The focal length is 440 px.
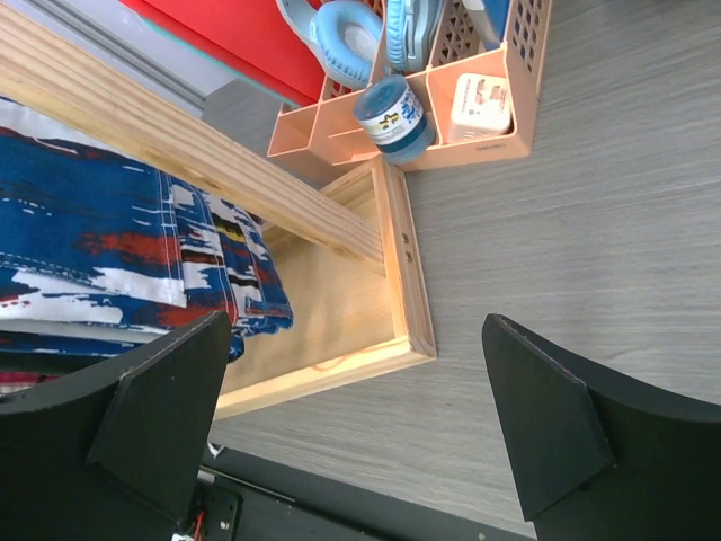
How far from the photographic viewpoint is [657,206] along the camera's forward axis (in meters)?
0.363

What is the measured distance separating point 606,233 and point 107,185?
1.333 ft

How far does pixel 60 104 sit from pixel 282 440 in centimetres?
44.1

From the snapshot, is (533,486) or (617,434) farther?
(533,486)

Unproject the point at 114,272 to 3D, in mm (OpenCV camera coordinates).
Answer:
(-169, 1, 299)

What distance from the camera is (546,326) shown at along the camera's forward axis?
1.284 feet

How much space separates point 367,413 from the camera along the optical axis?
48.3cm

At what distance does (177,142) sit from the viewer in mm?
287

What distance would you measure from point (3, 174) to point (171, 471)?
26.7 centimetres

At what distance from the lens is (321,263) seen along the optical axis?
0.598 metres

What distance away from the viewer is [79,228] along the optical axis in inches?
11.63

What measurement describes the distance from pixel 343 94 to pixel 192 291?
36.7 cm

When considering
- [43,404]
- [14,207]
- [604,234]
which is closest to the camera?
[43,404]

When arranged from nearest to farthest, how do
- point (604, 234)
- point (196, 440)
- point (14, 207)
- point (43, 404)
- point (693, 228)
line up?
point (43, 404)
point (196, 440)
point (14, 207)
point (693, 228)
point (604, 234)

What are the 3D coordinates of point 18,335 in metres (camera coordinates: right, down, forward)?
(-0.203, 0.038, 0.257)

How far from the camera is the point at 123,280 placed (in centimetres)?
30.1

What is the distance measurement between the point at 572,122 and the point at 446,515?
394 millimetres

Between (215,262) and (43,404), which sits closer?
(43,404)

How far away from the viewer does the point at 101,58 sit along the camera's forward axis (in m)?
0.867

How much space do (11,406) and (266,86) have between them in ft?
1.788

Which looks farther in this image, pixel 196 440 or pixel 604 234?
pixel 604 234

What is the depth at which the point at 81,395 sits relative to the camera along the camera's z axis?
0.078m

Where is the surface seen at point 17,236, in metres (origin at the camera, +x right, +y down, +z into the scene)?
(-0.211, -0.021, 0.267)
